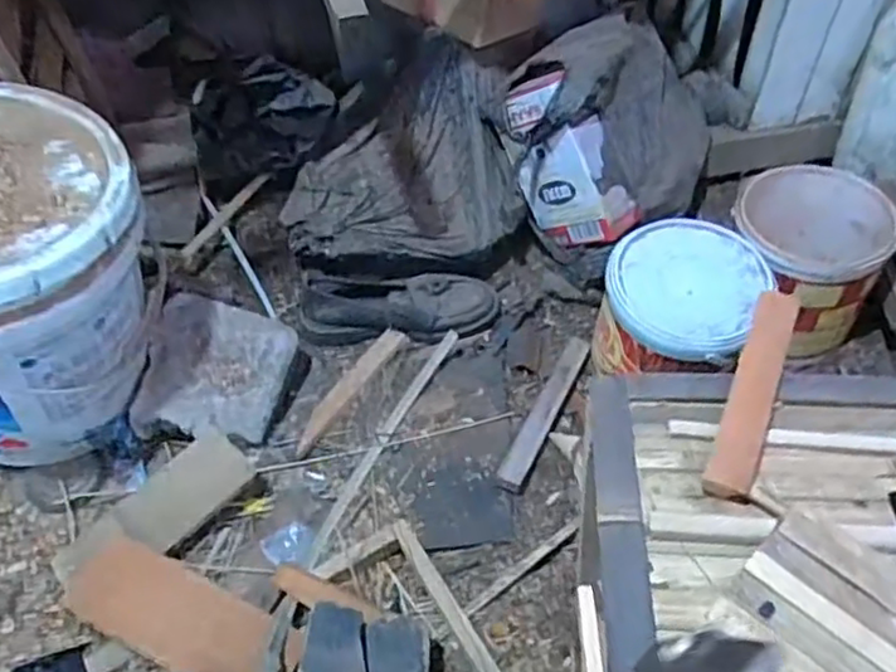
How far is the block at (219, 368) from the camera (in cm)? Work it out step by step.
Endpoints: (144, 375), (306, 375)
Real size ≈ 20.7 cm
Apparent size = 306 - 144 = 162 px
Focal length ≈ 770 px
Depth = focal length · real size / apparent size = 770 · 20.7 / 162 = 98.4 cm
